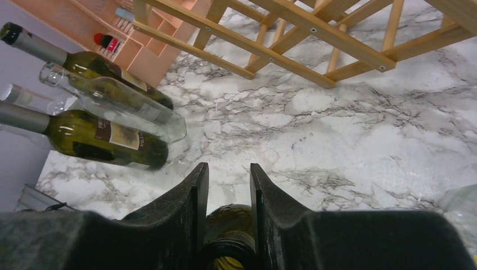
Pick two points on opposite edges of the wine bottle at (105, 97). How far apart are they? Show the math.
Real size ≈ 26.0 cm
Edges: (44, 67), (184, 136)
Apparent size = sqrt((184 - 44)^2 + (136 - 67)^2) = 156 px
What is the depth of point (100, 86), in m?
0.357
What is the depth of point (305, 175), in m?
0.390
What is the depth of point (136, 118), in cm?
45.2
